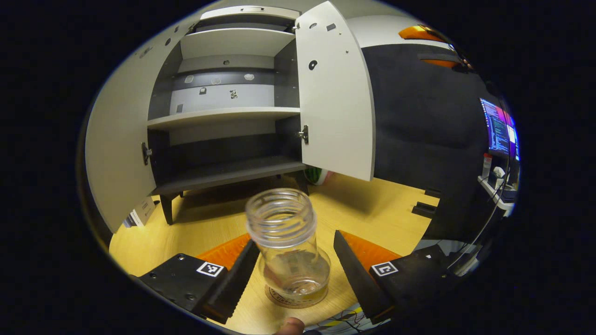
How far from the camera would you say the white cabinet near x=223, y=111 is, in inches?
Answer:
Looks like 12.2 inches.
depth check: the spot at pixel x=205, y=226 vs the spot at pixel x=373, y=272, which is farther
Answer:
The spot at pixel x=205, y=226, it's more distant.
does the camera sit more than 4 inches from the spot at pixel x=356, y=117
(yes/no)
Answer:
Yes
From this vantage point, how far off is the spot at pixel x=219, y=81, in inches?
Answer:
Estimated at 18.6 inches.
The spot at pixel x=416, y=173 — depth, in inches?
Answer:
36.4 inches or so.
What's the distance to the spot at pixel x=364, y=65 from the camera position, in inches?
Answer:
Around 8.0 inches.
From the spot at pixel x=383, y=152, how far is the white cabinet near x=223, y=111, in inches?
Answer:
Estimated: 38.7 inches.
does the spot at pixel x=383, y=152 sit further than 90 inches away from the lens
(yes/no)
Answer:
No
